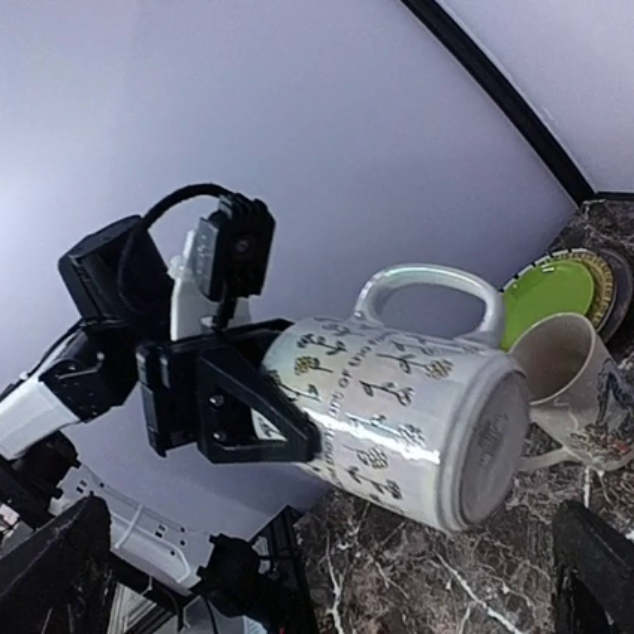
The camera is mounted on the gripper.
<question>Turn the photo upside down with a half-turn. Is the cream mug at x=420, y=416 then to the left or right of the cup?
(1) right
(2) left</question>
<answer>(1)</answer>
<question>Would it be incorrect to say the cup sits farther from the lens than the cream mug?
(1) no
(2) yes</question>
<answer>(1)</answer>
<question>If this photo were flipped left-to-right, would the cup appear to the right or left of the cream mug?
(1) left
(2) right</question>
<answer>(1)</answer>
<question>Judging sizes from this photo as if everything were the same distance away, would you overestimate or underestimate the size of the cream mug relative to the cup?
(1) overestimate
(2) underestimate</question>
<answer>(1)</answer>
